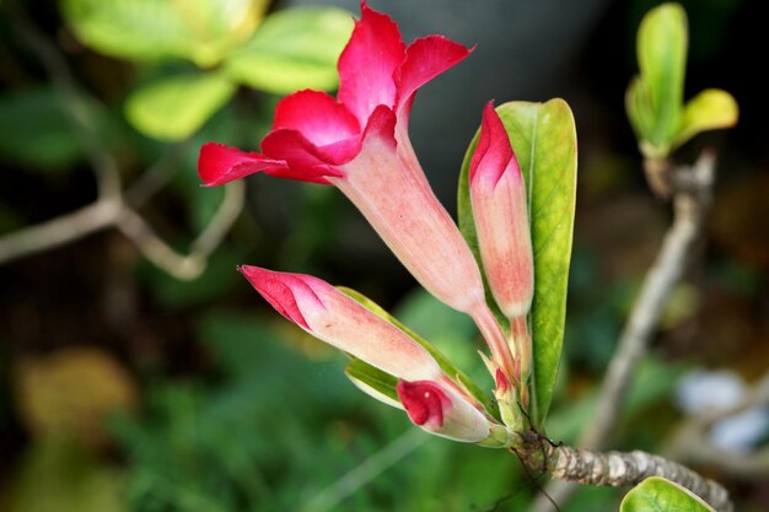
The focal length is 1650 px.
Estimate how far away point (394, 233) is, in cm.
30.2
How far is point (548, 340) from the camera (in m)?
0.321
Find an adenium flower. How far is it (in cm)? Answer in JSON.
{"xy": [370, 151], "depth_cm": 29.2}
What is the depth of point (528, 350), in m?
0.316
